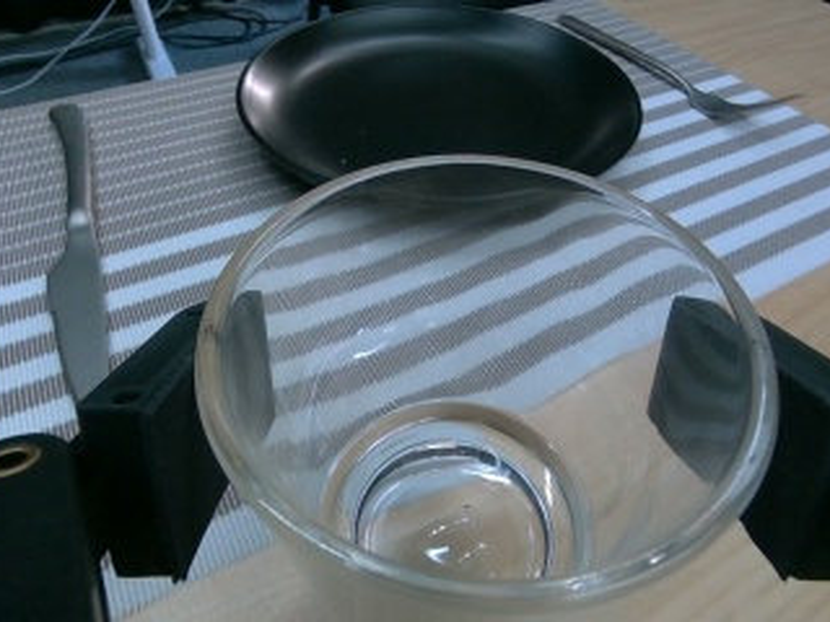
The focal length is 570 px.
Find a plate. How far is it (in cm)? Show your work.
Location: (392, 84)
Endpoints: (237, 98), (633, 86)
Span in pixels = √((633 − 237)² + (98 − 86)²) = 396 px
Physical span ≈ 21.1 cm
Depth = focal length × physical span / span in pixels = 570 × 21.1 / 396 = 30.4 cm
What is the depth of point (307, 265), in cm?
9.9
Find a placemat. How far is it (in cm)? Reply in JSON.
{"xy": [782, 193], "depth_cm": 29.0}
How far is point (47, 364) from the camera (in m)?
0.208
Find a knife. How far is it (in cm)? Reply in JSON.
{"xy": [76, 281], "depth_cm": 23.0}
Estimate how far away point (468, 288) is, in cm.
12.5
